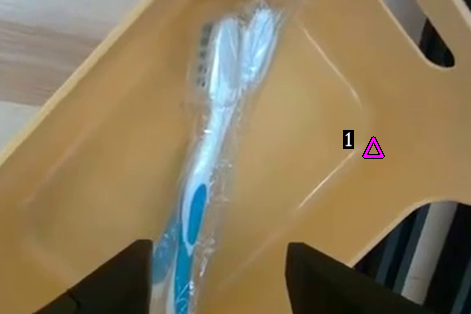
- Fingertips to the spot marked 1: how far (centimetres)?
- 15.1cm away.
